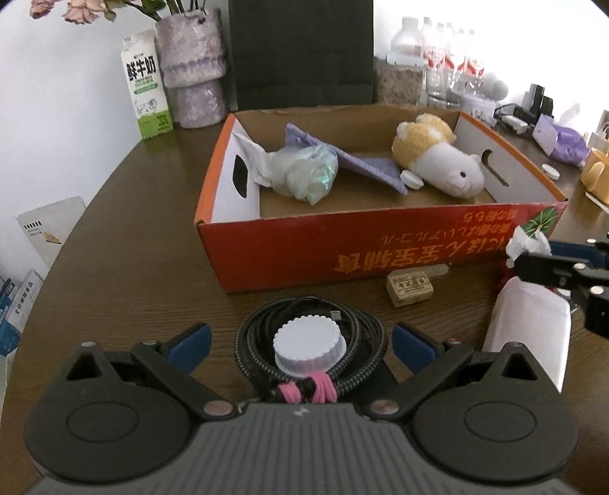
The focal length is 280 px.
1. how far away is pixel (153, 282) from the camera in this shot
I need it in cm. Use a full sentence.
Pixel (153, 282) is at a depth of 23.4 cm.
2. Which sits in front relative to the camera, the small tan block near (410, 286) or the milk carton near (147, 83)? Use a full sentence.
Of the small tan block near (410, 286) and the milk carton near (147, 83), the lower depth value goes to the small tan block.
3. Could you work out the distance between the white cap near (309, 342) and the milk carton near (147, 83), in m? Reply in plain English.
Straight-line distance, the white cap near (309, 342) to the milk carton near (147, 83): 0.569 m.
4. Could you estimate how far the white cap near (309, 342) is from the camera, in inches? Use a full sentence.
From the lens, the white cap near (309, 342) is about 5.8 in away.
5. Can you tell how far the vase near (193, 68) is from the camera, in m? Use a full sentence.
The vase near (193, 68) sits 0.403 m from the camera.
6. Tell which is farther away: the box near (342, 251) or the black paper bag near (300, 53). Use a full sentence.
Between the box near (342, 251) and the black paper bag near (300, 53), the object deeper in the scene is the black paper bag.
